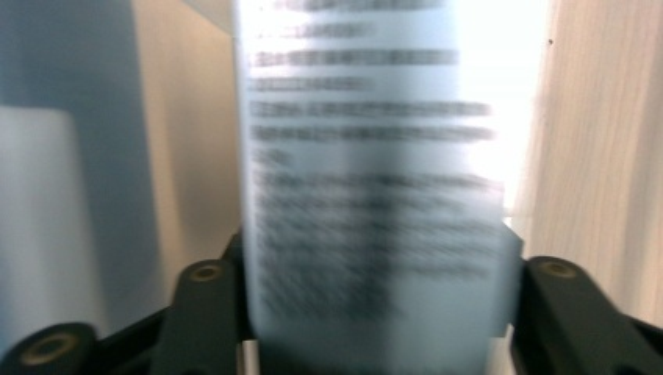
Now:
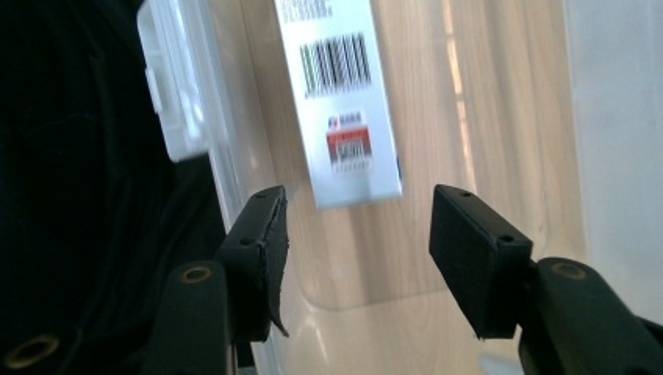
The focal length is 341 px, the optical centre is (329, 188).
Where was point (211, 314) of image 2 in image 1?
on the gripper
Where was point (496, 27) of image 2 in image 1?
[647, 159]
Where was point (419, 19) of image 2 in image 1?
[522, 127]
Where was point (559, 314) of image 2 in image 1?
on the gripper
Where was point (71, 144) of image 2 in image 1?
out of view
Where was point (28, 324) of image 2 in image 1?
out of view
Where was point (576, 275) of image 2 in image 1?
on the gripper
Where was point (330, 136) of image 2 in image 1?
out of view
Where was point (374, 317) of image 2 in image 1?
out of view
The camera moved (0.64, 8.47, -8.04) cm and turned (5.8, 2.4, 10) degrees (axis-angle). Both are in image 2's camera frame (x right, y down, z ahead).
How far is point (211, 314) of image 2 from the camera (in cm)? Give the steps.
In image 1: it moves with the camera, so can't triangulate
Depth by eye ~ 5.8 cm
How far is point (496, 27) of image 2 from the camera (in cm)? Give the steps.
In image 1: (647, 159)
Lens distortion: small
Corrected for the turn = (647, 159) rotated by (-5.8, -2.4, -10) degrees = (612, 143)
Shift in x = 612 - 496 = 116 px
Pixels from centre = 612 - 329 = 283 px
Depth = (focal length * move right - pixels from centre * move ahead) / shift = (341 * 0.64 - 283 * (-8.04)) / 116 = (218.24 - (-2275.32)) / 116 = 2493.56 / 116 = 21.5 cm
